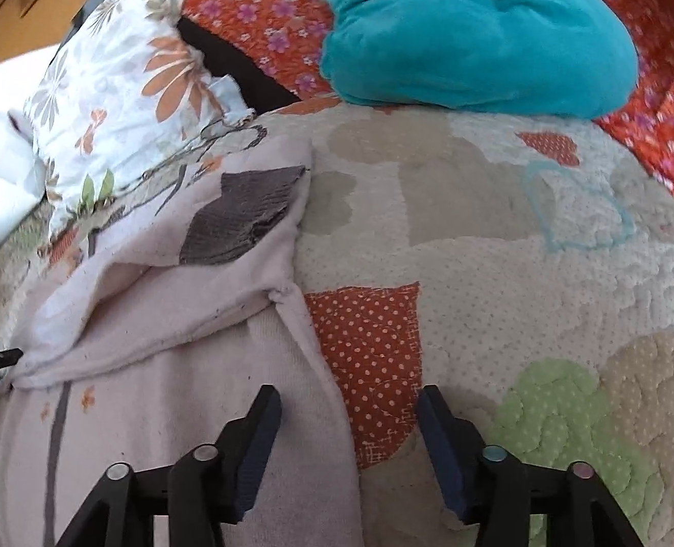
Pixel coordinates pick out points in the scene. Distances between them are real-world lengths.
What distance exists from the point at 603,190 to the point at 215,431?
11.27 inches

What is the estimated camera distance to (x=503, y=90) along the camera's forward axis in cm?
21.7

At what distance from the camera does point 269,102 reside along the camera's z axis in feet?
1.423

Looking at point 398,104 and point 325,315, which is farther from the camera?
point 398,104

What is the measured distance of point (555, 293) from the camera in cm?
12.7

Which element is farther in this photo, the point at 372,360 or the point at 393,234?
the point at 393,234

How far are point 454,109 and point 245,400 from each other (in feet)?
0.978

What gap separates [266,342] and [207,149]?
0.329m

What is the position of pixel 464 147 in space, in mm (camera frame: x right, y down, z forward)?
(101, -104, 224)

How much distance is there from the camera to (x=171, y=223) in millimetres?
190

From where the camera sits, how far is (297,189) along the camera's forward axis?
209mm

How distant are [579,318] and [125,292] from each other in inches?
10.91

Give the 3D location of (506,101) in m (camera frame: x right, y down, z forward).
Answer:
(0.152, -0.165, 0.228)

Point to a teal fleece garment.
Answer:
(476, 40)

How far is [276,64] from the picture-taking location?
1.313 ft

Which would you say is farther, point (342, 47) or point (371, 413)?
point (342, 47)

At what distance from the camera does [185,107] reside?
354 millimetres

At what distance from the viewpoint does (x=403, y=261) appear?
0.164m
